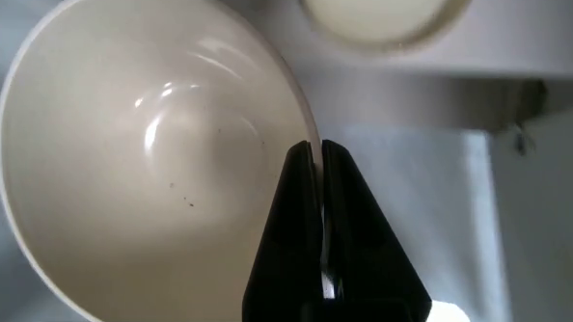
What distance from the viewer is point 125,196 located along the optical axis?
0.589ft

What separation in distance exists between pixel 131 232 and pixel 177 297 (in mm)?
44

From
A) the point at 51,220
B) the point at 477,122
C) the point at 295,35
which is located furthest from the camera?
the point at 477,122

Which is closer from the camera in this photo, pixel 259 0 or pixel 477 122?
pixel 259 0

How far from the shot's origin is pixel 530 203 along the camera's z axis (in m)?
0.411

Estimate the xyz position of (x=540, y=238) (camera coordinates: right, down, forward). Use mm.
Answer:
(322, 99, 391)

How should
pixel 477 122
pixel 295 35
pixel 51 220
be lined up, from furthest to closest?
pixel 477 122, pixel 295 35, pixel 51 220

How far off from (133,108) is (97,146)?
2.7 cm

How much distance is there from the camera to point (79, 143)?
6.52 inches

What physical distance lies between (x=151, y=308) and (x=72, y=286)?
0.038 metres

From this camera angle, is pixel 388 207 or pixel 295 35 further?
pixel 388 207

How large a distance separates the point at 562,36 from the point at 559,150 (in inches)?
6.06

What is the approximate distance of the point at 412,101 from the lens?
1.755 feet

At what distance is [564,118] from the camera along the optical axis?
328mm

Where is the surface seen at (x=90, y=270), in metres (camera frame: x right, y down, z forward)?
(-0.099, 0.055, 0.160)

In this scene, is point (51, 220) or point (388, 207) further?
point (388, 207)

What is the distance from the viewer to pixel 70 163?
0.536ft

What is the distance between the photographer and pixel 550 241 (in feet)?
1.212

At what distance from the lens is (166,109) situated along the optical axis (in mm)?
181

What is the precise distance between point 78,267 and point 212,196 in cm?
7.3

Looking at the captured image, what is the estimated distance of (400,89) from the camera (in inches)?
21.21

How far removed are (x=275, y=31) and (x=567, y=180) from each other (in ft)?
1.128

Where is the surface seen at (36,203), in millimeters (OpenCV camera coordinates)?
(-119, 20, 152)
